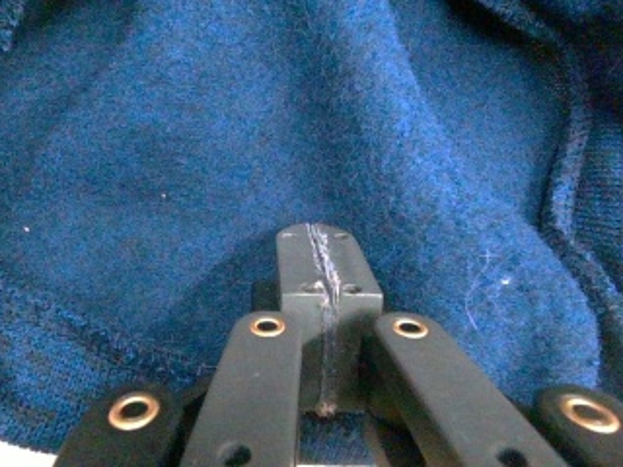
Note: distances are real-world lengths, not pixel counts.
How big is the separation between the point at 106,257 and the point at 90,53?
0.178 feet

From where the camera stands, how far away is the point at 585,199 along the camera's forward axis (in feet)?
0.478

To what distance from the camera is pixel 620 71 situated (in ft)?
0.453

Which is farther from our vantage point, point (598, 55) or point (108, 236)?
point (598, 55)

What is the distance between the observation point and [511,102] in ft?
0.502

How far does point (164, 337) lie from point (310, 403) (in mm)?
45

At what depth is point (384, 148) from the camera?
0.109 m

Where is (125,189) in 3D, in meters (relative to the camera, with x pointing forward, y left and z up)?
(0.107, 0.049, 0.012)

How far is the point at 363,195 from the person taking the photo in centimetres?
11.4

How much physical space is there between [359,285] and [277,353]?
24 mm

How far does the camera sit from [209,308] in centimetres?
11.2

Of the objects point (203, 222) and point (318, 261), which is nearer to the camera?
point (318, 261)

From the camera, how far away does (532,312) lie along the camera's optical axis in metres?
0.116

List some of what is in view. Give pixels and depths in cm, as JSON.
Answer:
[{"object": "blue knit", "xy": [156, 146], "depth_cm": 10.6}]

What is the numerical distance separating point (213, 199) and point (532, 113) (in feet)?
0.380

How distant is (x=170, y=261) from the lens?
0.360ft

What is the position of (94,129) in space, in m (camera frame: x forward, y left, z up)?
(0.101, 0.054, 0.026)

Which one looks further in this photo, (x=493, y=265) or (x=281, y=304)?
(x=493, y=265)
